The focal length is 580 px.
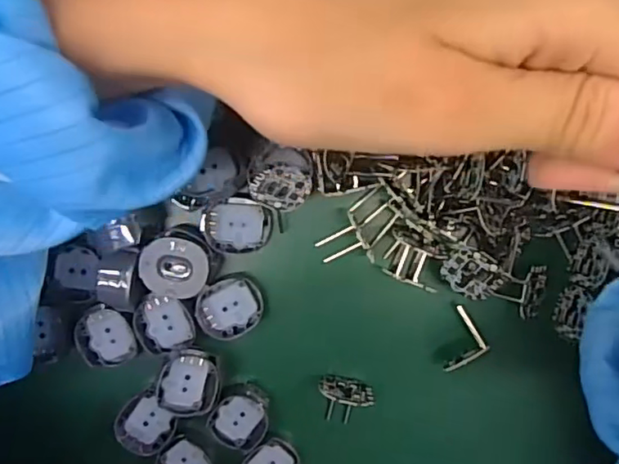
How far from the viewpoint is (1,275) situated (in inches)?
8.23

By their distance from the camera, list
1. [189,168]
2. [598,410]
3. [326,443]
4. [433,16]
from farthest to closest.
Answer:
[326,443]
[598,410]
[189,168]
[433,16]

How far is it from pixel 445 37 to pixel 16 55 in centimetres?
8.5

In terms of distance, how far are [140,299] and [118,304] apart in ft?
0.039

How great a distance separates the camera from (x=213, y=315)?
0.253 metres

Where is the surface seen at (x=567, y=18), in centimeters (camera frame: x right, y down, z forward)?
(4.8, -4.0, 10.8)

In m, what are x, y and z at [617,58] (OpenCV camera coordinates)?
(0.060, -0.034, 0.112)

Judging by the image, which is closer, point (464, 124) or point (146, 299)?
point (464, 124)

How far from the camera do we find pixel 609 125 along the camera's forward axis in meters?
0.117

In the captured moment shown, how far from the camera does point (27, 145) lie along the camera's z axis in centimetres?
12.8

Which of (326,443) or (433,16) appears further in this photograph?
(326,443)

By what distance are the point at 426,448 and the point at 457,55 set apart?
255 millimetres

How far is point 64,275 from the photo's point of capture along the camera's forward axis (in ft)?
0.827

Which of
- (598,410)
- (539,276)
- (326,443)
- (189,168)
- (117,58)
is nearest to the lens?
(117,58)

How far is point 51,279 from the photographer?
0.827 ft

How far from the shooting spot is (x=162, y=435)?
0.858ft

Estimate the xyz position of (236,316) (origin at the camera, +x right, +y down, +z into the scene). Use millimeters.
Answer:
(-32, 37, 254)

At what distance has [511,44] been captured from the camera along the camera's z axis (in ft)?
0.360

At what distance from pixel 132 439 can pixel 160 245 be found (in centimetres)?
9.3

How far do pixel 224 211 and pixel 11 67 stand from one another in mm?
136

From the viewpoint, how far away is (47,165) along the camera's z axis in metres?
0.132

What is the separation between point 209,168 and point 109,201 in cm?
9.4

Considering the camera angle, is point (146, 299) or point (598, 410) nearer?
point (598, 410)
